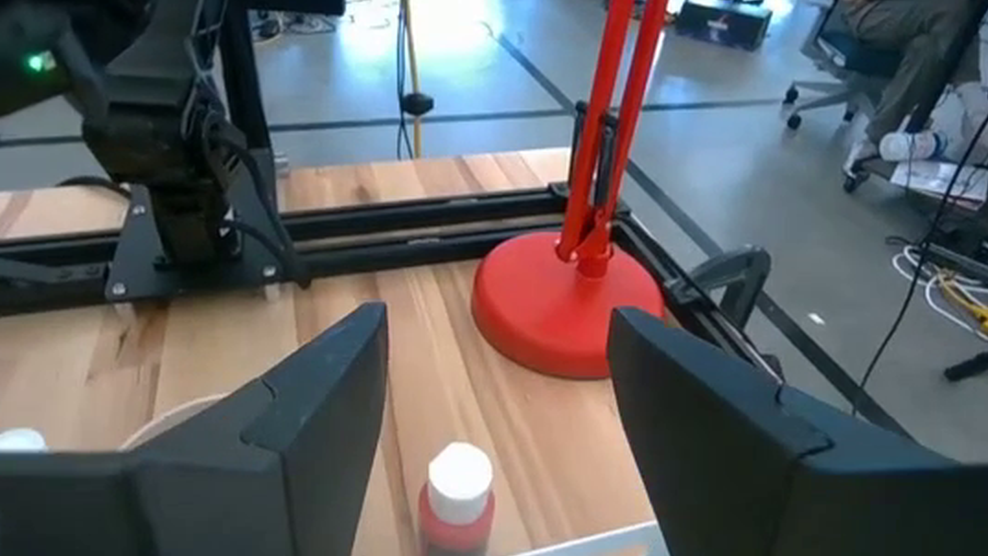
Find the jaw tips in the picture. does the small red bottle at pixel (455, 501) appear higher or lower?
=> Lower
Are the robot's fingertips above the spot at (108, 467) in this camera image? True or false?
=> True
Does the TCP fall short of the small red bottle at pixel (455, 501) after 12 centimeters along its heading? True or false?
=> False
